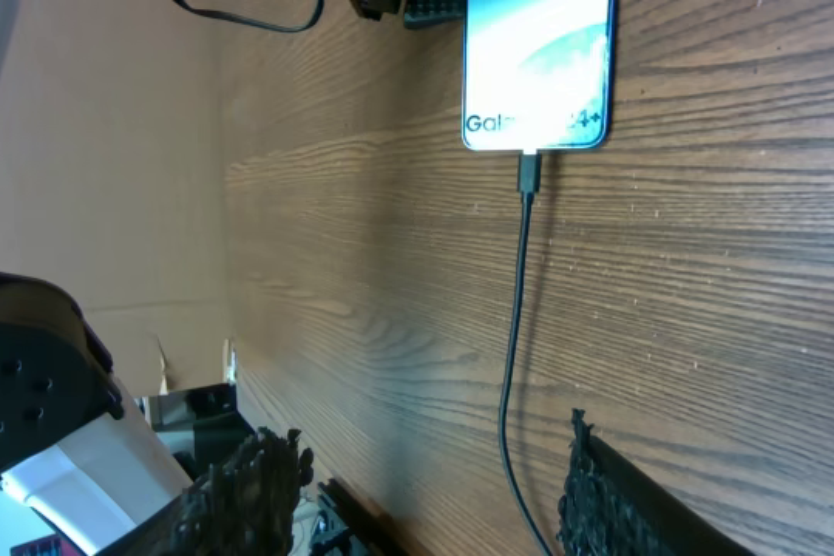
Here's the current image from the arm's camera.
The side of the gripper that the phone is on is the right.
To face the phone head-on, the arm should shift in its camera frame up.
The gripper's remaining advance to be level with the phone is 22.3 centimeters.
